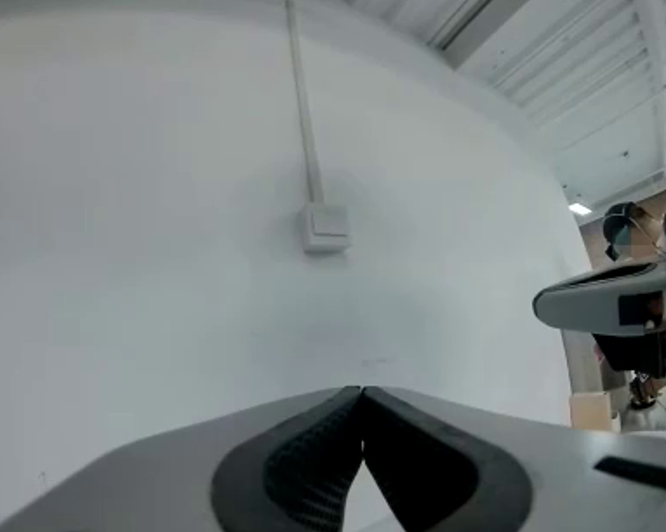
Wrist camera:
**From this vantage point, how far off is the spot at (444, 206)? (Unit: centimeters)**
roughly 69.6 cm

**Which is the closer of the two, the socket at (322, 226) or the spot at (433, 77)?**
the socket at (322, 226)

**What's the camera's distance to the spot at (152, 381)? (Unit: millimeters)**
roughly 323 mm

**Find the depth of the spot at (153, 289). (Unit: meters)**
roughly 0.359 m

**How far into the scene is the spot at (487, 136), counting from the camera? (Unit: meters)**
roughly 1.018 m

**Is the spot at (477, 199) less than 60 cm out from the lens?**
no

